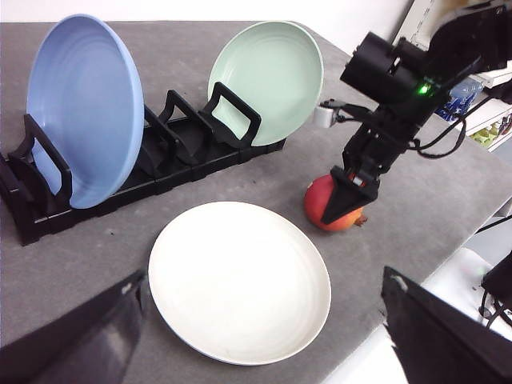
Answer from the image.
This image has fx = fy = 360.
[request] Which half of the photo could be discarded by mistake without losing the blue plate at (84, 98), right or left?
[reply] right
[request] To push the blue plate at (84, 98) off the nearer of the photo's left and right edges, which side of it do I poke, left or right?
[reply] right
